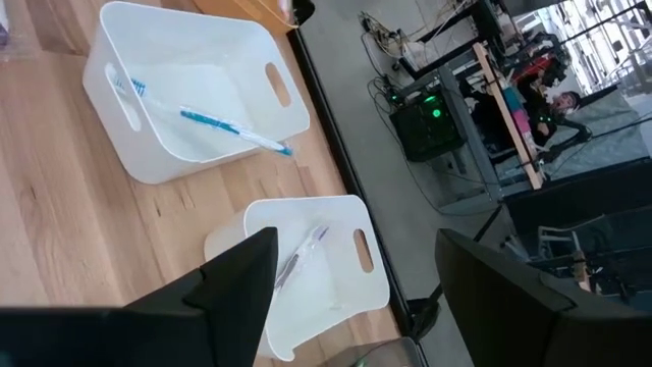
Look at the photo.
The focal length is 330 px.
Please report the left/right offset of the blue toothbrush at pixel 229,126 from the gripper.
In the left-right direction, the blue toothbrush at pixel 229,126 is displaced from the claw by 4.4 inches left.
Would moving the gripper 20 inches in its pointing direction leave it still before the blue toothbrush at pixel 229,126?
no
